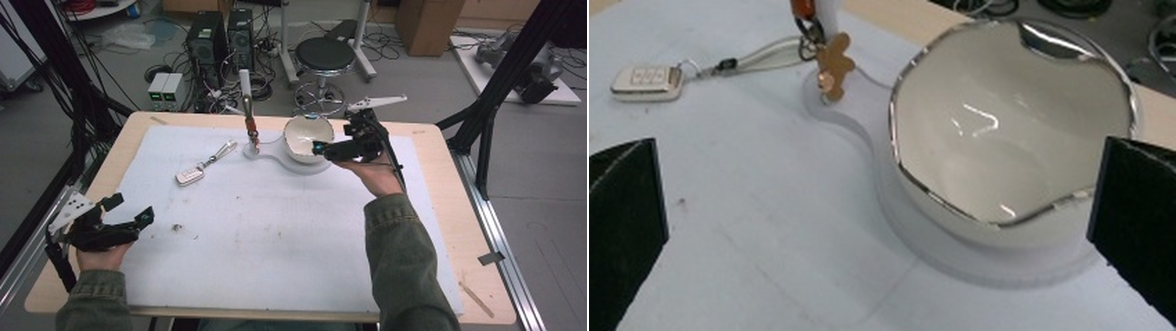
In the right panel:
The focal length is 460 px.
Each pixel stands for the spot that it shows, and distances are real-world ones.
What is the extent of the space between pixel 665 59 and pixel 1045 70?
1.159ft

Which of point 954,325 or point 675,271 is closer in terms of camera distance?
point 954,325

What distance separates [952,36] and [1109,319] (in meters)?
0.188

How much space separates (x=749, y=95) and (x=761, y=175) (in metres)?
0.091

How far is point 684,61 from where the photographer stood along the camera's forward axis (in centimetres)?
40.7

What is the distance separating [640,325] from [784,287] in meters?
0.097

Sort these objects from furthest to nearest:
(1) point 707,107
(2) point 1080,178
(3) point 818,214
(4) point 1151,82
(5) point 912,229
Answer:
(4) point 1151,82
(1) point 707,107
(3) point 818,214
(5) point 912,229
(2) point 1080,178

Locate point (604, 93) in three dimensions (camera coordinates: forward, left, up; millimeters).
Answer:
(411, 270, 70)

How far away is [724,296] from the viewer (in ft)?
0.969

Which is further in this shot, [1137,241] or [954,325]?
[954,325]

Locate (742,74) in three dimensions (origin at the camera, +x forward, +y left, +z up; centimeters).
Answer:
(41.6, 13.2, 8.6)

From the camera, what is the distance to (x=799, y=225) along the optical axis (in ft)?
1.061

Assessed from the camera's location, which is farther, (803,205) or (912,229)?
(803,205)

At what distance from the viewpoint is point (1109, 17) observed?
1.386 meters

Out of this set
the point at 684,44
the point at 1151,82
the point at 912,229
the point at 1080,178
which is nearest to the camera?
the point at 1080,178

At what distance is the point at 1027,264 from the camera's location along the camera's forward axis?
0.288 meters

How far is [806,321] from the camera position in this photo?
0.938 ft

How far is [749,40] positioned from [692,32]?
0.227 ft

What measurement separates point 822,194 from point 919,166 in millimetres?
82

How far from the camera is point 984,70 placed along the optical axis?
0.989 feet

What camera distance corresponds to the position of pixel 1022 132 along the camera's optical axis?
323 mm

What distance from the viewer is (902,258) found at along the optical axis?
0.307 metres

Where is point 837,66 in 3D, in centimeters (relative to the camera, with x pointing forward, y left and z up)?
(34.4, 3.5, 7.6)
